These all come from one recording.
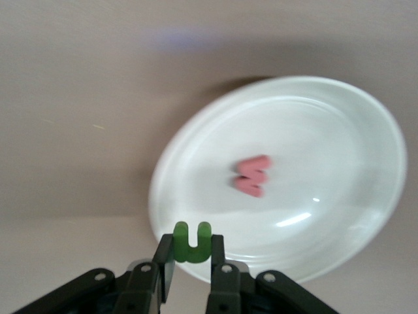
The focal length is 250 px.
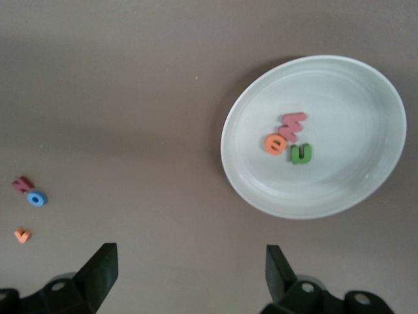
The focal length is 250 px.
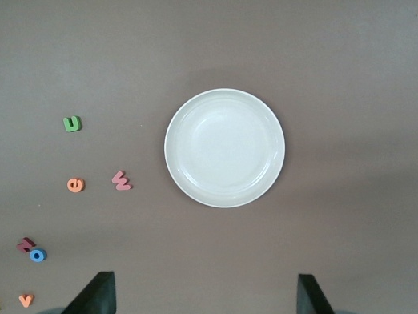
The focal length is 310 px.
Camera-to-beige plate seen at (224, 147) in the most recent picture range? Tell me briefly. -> About 531 mm.
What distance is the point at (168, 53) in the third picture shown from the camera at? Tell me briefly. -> Close to 514 mm.
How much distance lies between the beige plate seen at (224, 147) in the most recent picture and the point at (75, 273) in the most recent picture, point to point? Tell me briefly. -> Somewhere around 374 mm.
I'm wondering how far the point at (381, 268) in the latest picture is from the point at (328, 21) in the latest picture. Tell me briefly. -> Approximately 455 mm.
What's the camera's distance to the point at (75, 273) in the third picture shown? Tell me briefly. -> About 598 mm from the camera.
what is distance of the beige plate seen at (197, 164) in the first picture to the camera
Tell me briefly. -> About 195 mm from the camera.
